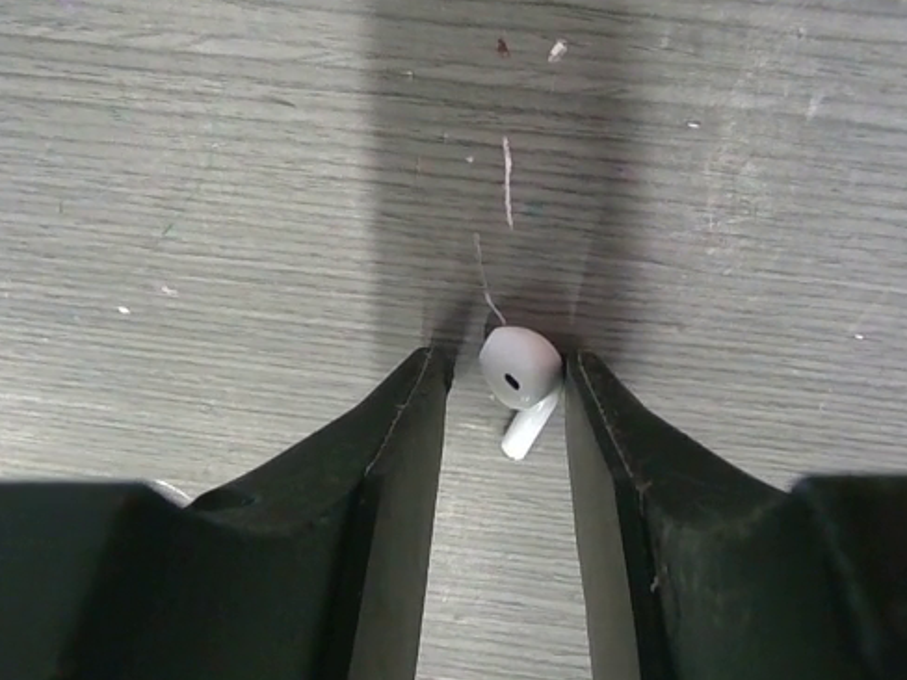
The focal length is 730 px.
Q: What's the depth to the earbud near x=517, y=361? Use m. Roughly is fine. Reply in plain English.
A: In this image, the depth of the earbud near x=517, y=361 is roughly 0.14 metres.
